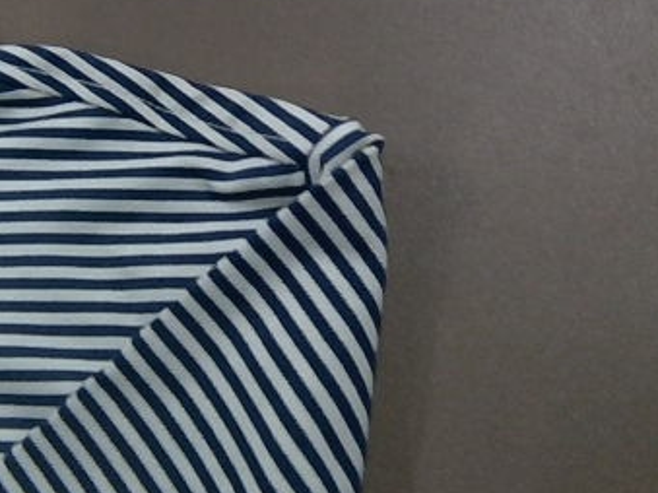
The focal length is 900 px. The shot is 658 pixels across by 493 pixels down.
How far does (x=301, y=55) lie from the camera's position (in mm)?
243

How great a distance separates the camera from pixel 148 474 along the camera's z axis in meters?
0.214

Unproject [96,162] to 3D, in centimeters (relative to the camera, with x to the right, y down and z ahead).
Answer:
(-6.4, -2.3, 24.2)

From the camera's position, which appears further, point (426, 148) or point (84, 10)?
point (84, 10)

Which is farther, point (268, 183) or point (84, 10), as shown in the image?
point (84, 10)

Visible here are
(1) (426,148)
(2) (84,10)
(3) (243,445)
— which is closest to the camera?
(3) (243,445)

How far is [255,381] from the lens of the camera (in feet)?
0.695

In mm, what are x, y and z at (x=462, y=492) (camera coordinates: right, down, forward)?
(30, 55, 207)

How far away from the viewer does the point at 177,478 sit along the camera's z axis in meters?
0.213

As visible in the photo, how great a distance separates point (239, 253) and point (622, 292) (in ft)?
0.294

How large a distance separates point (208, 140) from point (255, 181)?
2.1cm

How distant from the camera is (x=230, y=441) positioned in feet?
0.692

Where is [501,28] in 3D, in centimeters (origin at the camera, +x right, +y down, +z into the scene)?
(4.5, -5.7, 23.4)

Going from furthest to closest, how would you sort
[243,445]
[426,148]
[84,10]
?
[84,10], [426,148], [243,445]

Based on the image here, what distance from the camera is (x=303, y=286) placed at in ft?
0.704

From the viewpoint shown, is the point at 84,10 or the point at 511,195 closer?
the point at 511,195

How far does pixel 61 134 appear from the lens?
0.243 m

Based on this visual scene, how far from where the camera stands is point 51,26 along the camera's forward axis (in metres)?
0.260

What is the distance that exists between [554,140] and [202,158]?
0.292ft

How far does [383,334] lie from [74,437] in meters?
0.080

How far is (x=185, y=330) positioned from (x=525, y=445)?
83mm

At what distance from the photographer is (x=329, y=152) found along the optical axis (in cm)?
21.5

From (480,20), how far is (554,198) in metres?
0.052
